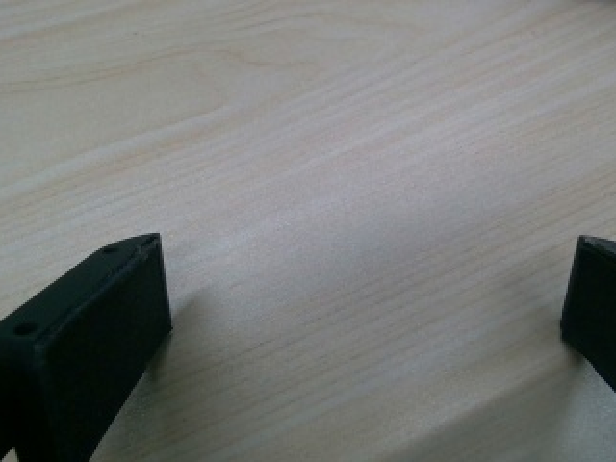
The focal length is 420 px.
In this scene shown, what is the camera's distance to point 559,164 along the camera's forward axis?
11.7 centimetres

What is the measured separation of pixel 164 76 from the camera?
14.1 centimetres

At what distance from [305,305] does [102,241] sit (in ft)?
0.189

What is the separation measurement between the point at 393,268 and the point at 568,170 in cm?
6.1

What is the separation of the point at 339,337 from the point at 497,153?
0.071 m

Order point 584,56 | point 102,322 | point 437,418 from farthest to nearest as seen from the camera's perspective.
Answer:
point 584,56 > point 437,418 > point 102,322

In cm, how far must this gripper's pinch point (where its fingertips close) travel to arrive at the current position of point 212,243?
4.1

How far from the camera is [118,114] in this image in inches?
5.29

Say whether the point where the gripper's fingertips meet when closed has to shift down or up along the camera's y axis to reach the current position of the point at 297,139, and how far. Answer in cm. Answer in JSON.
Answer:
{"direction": "up", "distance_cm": 3.5}

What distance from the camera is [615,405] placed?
8.9cm

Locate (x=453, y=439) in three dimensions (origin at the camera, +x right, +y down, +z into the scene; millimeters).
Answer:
(32, 45, 89)

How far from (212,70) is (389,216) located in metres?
0.079

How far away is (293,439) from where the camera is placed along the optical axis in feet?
0.300

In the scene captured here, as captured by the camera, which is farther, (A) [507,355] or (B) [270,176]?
(B) [270,176]

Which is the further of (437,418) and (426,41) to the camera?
(426,41)

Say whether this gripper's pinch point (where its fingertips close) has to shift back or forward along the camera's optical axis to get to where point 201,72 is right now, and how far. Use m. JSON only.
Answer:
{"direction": "forward", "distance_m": 0.028}

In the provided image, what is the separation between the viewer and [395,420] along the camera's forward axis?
0.300ft

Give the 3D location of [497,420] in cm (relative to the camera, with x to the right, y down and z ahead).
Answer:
(4.2, 4.2, 9.0)

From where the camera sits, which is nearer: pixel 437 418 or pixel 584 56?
pixel 437 418

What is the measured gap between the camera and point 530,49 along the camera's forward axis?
0.454 feet

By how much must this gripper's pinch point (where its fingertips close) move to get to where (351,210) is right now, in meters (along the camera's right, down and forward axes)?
(-0.003, -0.013, 0.002)

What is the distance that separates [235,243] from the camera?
0.113m

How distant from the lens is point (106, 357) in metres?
0.071

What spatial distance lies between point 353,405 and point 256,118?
87mm

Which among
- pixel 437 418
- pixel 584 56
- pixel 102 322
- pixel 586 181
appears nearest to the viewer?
pixel 102 322

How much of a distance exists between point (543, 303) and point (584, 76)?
8.2 centimetres

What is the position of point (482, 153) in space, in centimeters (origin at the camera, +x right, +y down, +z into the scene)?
(5.1, -2.3, 12.0)
